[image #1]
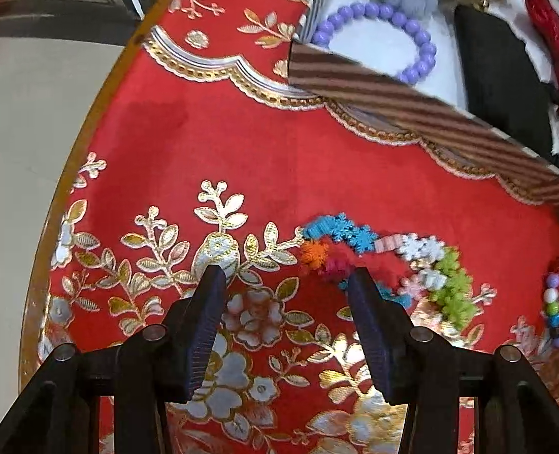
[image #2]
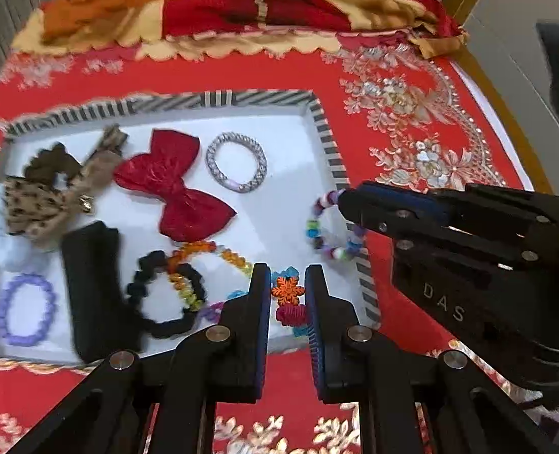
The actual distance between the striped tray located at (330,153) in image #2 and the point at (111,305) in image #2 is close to 0.22 m.
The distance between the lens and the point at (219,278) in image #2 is 0.24 m.
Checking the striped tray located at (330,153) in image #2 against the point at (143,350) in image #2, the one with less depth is the point at (143,350) in image #2.
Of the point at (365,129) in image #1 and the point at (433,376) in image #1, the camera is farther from the point at (365,129) in image #1.
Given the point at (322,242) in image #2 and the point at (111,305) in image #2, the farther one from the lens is the point at (322,242) in image #2.
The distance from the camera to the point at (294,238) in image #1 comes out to 0.14 m.
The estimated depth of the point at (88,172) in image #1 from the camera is 0.12 m.
